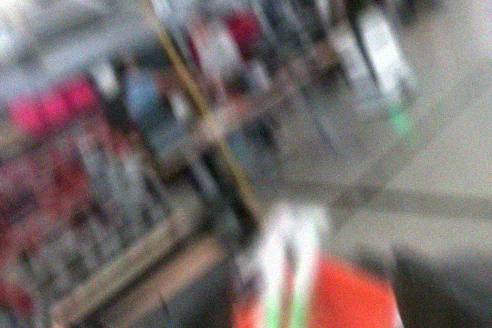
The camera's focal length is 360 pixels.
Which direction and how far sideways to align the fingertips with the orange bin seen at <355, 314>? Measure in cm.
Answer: Right by 4.9 cm.
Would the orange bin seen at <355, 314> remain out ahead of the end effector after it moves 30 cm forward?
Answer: Nope.
